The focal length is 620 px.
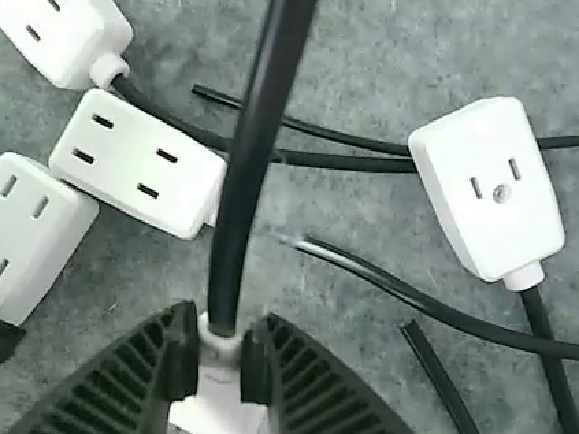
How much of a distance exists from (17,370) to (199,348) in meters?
0.10

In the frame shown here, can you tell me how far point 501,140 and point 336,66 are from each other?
2.48 inches

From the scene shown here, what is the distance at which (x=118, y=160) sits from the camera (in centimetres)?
18.2

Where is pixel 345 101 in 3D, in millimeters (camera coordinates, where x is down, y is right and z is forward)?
(-39, 19, 211)

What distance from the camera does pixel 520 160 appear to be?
18.1 cm

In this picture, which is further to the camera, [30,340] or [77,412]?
[30,340]

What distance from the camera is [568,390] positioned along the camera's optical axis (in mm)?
192

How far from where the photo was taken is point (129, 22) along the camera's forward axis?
0.655 feet

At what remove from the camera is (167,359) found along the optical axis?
0.11m

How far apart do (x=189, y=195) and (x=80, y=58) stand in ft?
0.18

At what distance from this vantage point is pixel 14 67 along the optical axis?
21.0cm

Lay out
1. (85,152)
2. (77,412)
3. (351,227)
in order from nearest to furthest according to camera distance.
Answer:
1. (77,412)
2. (85,152)
3. (351,227)

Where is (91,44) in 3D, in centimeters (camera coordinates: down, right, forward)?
(-5.2, -6.0, 18.6)

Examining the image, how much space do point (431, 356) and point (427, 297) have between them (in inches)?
0.71

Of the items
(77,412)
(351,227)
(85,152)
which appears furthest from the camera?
(351,227)

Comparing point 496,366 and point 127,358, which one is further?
point 496,366

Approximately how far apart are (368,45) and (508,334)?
0.10 m

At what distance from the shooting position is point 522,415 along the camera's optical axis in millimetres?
193

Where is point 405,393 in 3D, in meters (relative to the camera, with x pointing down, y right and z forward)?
(0.055, 0.036, 0.194)

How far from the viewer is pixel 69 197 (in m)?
0.18

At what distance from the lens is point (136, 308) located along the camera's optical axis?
0.644 feet

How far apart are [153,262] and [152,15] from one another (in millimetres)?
86
